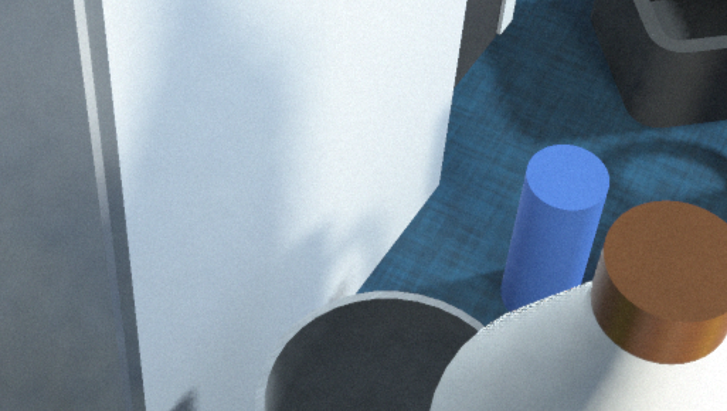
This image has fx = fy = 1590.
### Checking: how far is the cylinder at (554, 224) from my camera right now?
62.3 cm

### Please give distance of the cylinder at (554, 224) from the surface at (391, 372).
9.1 cm

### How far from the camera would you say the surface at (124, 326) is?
49.0 cm

